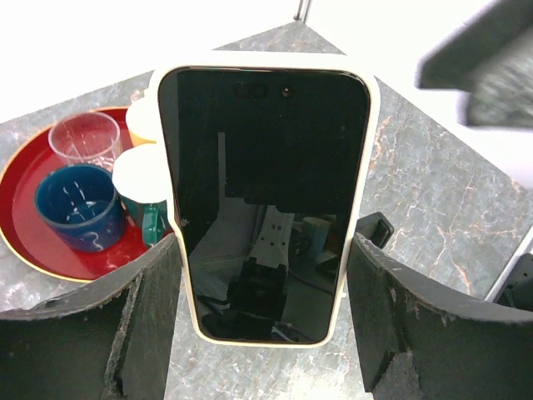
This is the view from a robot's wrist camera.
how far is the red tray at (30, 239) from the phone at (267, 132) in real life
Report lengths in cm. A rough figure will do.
45 cm

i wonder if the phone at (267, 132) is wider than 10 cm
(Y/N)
N

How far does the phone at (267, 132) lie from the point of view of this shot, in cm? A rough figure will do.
11 cm

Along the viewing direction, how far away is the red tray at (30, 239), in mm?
421 mm

